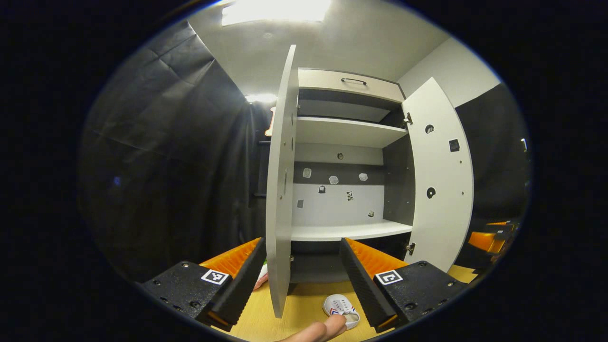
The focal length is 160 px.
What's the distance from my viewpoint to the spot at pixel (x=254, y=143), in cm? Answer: Maybe 111.3 centimetres.
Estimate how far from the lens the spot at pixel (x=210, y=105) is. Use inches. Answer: 27.6 inches, roughly.
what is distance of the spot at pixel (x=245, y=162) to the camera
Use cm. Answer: The depth is 102.2 centimetres.
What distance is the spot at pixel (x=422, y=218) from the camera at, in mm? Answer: Approximately 389 millimetres.
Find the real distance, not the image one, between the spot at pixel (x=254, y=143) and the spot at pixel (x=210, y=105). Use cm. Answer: I'd say 49.7 centimetres.
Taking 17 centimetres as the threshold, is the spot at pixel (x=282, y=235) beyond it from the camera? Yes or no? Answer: yes
